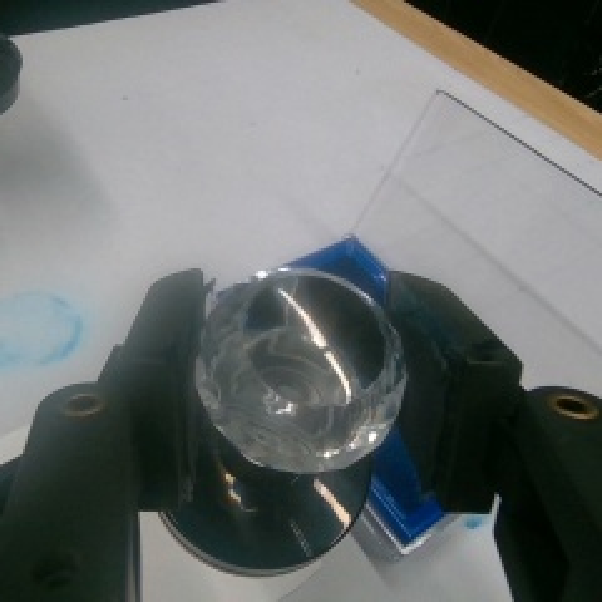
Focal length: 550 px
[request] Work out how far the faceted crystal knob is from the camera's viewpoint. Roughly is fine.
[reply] Around 89 millimeters.
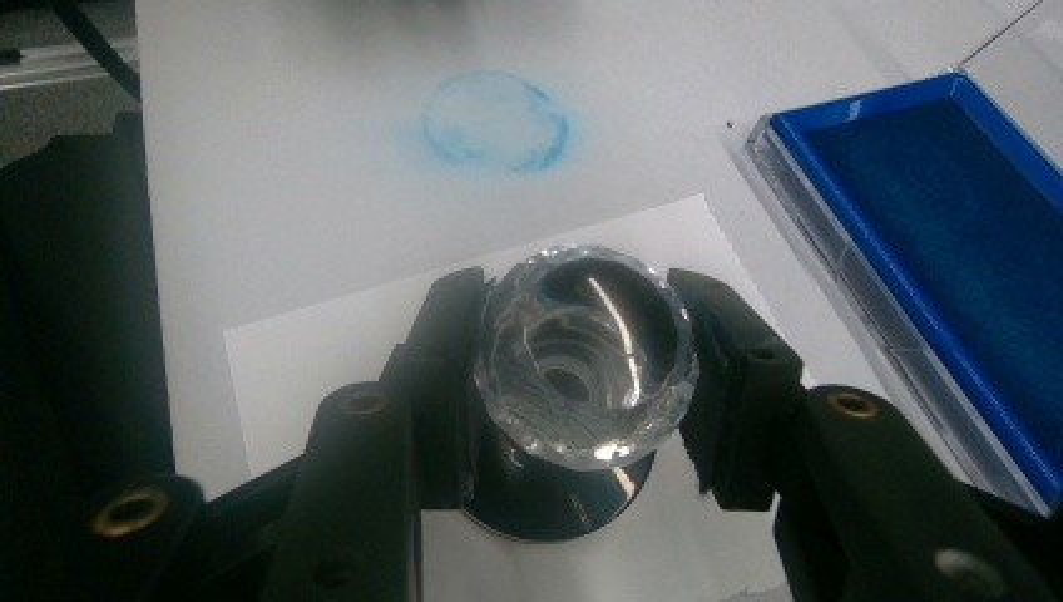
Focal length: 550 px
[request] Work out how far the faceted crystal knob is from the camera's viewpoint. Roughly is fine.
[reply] Around 92 millimeters.
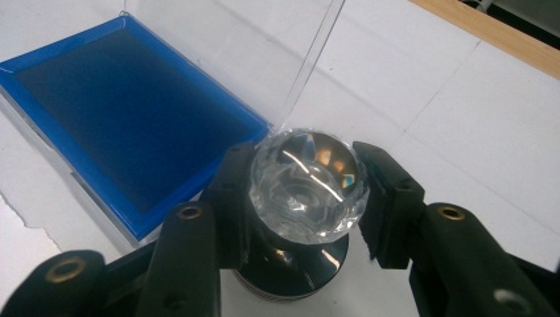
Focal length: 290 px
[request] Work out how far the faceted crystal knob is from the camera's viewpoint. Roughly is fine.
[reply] Around 85 millimeters.
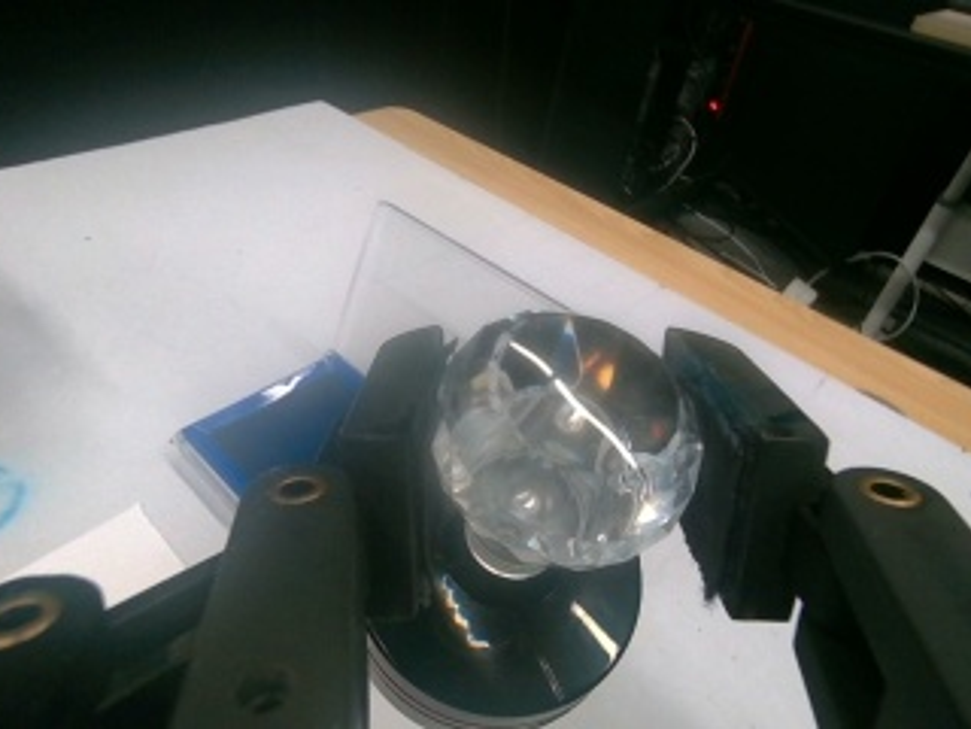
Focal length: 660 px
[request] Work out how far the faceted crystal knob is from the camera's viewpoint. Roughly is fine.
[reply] Around 83 millimeters.
